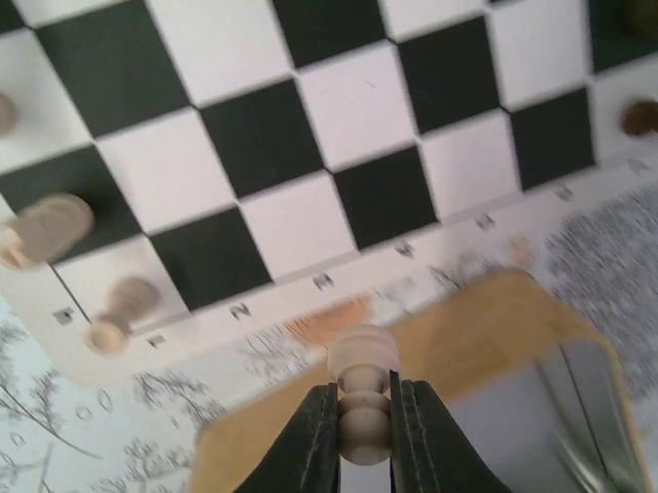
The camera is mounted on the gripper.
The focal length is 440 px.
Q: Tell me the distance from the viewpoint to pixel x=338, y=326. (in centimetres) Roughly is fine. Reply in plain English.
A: The camera sees pixel x=338, y=326 at a depth of 20 centimetres.
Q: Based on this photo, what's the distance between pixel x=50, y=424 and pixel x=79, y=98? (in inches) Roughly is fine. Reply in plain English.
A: Pixel x=50, y=424 and pixel x=79, y=98 are 6 inches apart.
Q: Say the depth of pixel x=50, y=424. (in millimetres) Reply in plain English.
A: Measured from the camera, pixel x=50, y=424 is 202 millimetres away.
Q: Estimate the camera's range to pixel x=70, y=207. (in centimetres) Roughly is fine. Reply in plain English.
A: From the viewpoint of this photo, pixel x=70, y=207 is 16 centimetres away.
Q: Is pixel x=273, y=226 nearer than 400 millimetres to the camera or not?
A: Yes
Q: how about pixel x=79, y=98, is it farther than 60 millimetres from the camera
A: Yes
